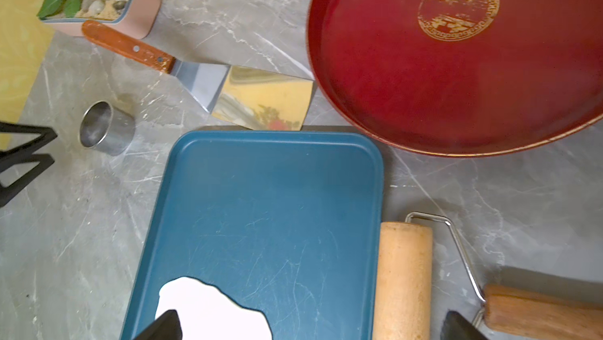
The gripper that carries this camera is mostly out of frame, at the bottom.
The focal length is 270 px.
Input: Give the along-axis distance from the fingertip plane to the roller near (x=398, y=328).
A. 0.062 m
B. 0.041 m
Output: A
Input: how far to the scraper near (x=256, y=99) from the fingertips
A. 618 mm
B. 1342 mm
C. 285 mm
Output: C
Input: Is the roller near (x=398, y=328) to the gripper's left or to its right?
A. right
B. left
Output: A
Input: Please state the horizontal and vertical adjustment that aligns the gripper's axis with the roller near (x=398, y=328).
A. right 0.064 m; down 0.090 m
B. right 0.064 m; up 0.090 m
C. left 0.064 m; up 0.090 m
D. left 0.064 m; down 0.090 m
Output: A
